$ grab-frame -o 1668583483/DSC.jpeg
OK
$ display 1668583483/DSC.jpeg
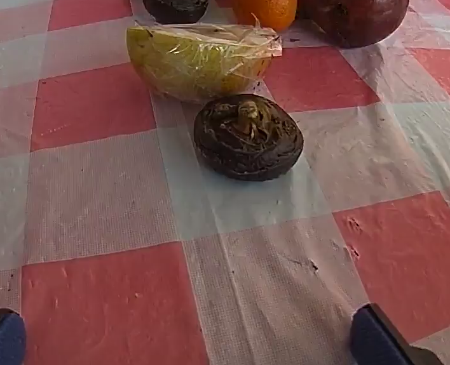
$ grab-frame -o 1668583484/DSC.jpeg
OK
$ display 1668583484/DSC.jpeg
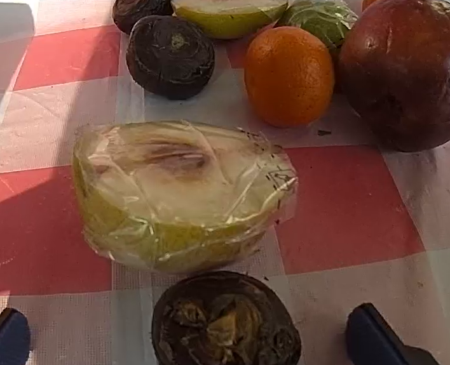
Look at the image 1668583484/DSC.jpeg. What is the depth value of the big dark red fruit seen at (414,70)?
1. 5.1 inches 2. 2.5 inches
1. 5.1 inches
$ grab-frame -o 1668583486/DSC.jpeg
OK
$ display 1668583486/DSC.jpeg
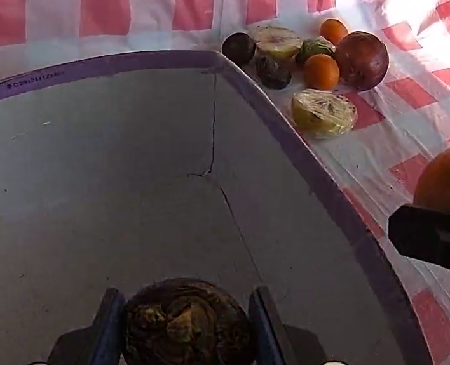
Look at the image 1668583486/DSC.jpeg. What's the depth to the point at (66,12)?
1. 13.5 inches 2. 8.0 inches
1. 13.5 inches
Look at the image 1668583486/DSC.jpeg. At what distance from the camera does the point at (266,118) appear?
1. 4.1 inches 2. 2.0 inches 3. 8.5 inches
3. 8.5 inches
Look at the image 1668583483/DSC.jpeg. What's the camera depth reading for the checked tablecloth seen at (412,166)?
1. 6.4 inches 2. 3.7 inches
1. 6.4 inches
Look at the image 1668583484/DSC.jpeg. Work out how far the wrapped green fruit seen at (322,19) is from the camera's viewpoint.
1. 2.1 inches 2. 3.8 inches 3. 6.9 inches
3. 6.9 inches
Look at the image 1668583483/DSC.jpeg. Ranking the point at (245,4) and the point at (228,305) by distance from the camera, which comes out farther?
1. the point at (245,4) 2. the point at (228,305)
1. the point at (245,4)
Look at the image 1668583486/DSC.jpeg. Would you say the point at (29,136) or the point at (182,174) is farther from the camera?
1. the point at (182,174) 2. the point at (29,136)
1. the point at (182,174)
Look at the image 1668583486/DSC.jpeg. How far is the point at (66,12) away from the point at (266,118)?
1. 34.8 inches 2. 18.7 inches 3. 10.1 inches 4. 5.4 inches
3. 10.1 inches
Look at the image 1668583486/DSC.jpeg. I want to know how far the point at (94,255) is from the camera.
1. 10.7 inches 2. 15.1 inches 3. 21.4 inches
1. 10.7 inches
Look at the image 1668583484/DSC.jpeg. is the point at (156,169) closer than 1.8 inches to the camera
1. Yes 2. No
2. No
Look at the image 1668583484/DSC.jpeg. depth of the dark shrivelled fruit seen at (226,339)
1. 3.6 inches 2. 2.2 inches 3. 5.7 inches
1. 3.6 inches
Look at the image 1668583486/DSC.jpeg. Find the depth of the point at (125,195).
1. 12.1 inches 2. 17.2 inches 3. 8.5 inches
1. 12.1 inches
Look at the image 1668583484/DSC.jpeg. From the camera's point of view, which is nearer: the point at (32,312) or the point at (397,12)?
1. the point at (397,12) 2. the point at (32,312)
2. the point at (32,312)
